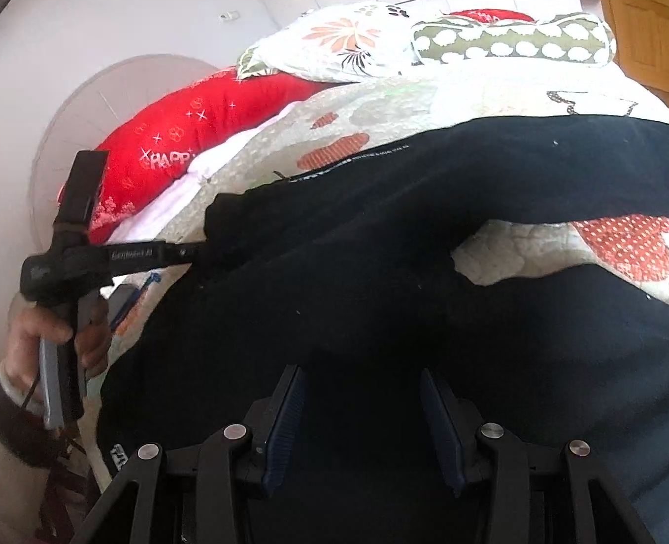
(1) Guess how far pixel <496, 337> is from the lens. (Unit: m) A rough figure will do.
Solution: That's 0.11 m.
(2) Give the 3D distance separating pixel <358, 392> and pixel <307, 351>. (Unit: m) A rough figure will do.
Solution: Somewhere around 0.03 m.
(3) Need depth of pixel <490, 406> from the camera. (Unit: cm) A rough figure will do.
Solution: The depth is 10 cm.
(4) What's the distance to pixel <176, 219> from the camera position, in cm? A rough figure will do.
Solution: 46 cm, roughly.
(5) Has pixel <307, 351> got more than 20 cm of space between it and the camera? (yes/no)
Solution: No.
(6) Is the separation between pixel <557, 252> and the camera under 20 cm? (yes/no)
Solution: Yes.
